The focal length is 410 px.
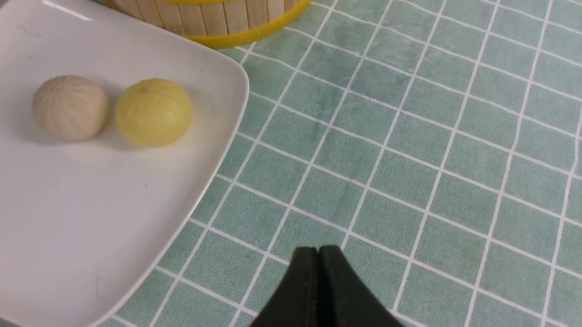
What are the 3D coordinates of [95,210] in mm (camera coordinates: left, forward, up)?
(149, 303, -29)

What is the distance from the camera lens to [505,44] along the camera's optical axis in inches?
15.34

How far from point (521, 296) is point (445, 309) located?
0.181 ft

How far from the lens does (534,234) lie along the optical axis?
309 millimetres

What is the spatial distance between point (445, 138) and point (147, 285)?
0.844ft

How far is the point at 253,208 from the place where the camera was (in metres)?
0.31

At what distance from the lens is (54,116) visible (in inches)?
11.77

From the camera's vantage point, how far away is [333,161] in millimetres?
332

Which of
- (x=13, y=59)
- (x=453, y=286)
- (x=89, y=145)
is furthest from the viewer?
(x=13, y=59)

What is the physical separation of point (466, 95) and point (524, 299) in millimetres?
173

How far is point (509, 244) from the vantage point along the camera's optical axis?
0.30 meters

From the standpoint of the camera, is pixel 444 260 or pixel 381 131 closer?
pixel 444 260

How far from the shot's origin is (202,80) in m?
0.35

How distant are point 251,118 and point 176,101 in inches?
2.61

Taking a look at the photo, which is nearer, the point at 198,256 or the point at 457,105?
the point at 198,256

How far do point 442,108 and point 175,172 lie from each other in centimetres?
22.8

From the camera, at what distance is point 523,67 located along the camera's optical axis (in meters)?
0.38

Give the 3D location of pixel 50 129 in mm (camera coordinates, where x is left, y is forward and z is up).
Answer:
(182, 304, 30)

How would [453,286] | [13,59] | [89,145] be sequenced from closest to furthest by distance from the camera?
1. [453,286]
2. [89,145]
3. [13,59]

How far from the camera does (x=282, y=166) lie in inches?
12.97

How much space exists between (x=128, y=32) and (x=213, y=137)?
5.14 inches

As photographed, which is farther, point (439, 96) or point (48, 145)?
point (439, 96)

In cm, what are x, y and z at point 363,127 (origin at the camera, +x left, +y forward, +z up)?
(-5.3, 34.6, 3.6)
